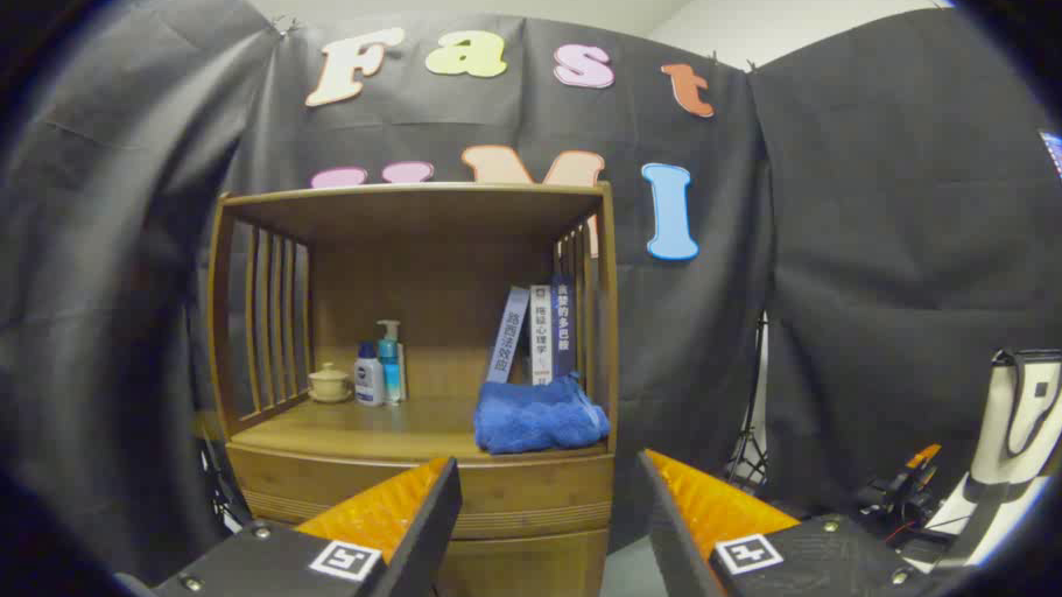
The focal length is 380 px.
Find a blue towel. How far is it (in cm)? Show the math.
Position in the image: (533, 418)
Opposite edges: (475, 420), (600, 408)
Apparent size = √((600 − 475)² + (420 − 408)²) = 126 px
Physical size ≈ 16.0 cm
Distance from the camera = focal length × physical size / apparent size = 380 × 16.0 / 126 = 48.3 cm
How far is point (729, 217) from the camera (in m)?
0.995
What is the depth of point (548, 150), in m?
0.876
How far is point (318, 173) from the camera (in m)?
0.741
